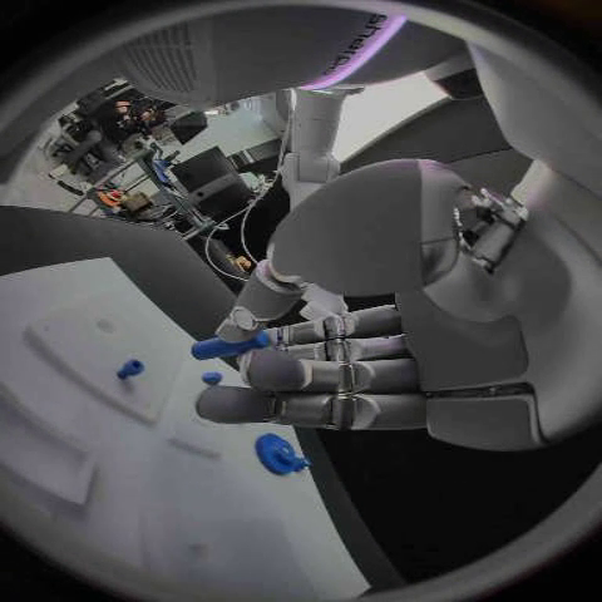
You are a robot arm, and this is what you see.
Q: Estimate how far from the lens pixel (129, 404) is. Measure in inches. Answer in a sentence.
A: That's 3.8 inches.
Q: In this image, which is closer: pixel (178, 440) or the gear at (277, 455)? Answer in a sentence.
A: The nearer one is pixel (178, 440).
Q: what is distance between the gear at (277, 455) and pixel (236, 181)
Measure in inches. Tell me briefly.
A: Approximately 51.7 inches.
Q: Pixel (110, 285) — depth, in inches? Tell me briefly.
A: 6.2 inches, roughly.
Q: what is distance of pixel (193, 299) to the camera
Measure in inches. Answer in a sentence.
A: I'd say 13.7 inches.
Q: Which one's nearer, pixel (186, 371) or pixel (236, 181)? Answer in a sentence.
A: Pixel (186, 371) sits closer.
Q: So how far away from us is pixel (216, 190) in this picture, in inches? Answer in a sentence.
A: That's 35.3 inches.
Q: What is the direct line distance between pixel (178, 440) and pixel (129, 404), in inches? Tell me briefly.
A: Just about 1.9 inches.
